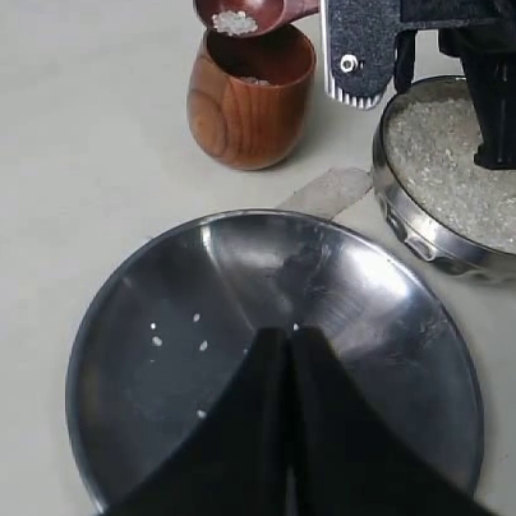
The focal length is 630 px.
Right now, the wooden cup is ten inches from the gripper tips.
